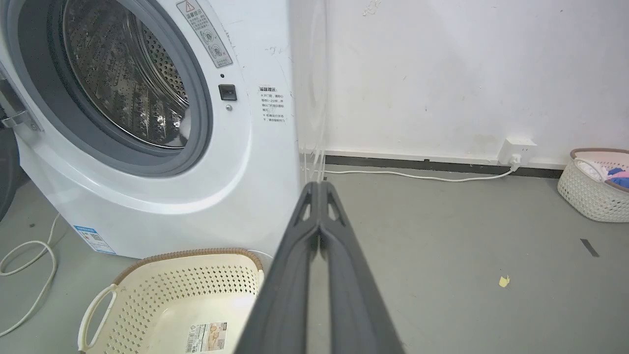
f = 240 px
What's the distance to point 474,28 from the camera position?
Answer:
66.5 centimeters
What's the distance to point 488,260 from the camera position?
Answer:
64.2 centimeters
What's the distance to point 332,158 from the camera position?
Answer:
97.9 centimeters
